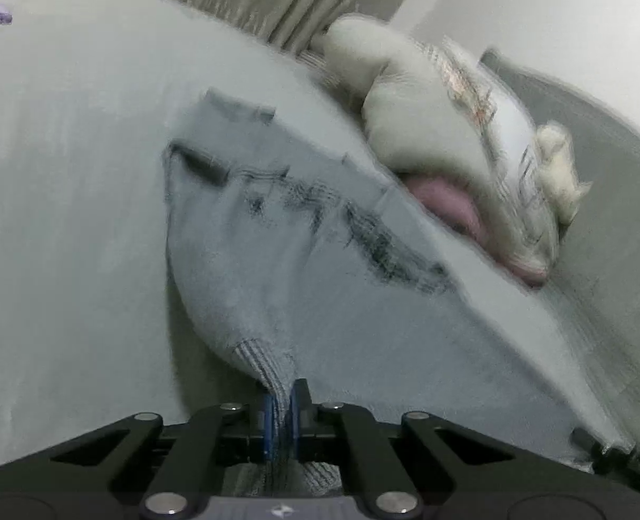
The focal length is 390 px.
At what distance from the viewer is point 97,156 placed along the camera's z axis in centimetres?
27.3

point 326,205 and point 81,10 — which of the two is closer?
point 326,205

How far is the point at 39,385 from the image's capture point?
138mm

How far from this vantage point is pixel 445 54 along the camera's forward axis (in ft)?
3.584

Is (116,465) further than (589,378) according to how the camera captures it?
No

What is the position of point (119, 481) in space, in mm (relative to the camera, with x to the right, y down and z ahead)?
(-38, 42, 59)

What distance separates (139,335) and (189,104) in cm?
36.7

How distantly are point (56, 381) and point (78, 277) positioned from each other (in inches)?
2.66

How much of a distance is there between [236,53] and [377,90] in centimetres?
36.1

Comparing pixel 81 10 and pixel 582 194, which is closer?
pixel 81 10

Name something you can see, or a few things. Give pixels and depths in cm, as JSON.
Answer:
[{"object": "grey bedspread", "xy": [17, 183], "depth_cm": 20.2}, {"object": "light grey-blue sweater", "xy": [291, 248], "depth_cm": 33.5}]

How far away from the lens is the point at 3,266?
162mm

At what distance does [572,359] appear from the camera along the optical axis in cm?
78.8

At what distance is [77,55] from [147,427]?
517mm

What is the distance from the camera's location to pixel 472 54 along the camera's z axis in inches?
74.44

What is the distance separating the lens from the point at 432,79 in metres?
0.864

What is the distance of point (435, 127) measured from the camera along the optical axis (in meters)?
0.792

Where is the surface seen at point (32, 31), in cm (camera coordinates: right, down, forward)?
(-39.4, -34.5, 38.0)
